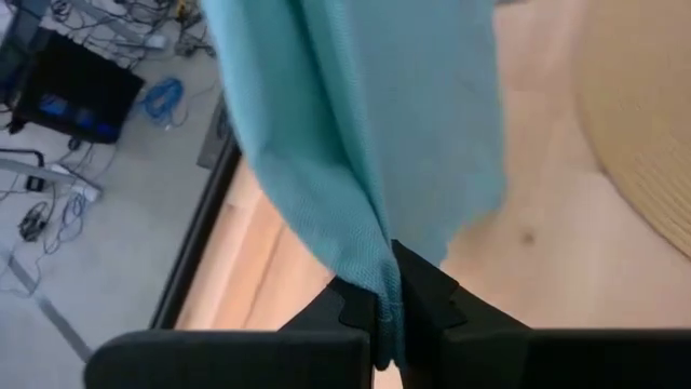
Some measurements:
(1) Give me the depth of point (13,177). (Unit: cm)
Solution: 263.7
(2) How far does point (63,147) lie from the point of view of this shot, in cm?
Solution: 246.1
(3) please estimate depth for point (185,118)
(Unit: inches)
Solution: 72.8
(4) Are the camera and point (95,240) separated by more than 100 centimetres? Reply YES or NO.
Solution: YES
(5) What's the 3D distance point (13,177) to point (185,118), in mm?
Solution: 1878
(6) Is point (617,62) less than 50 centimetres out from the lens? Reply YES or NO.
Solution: YES
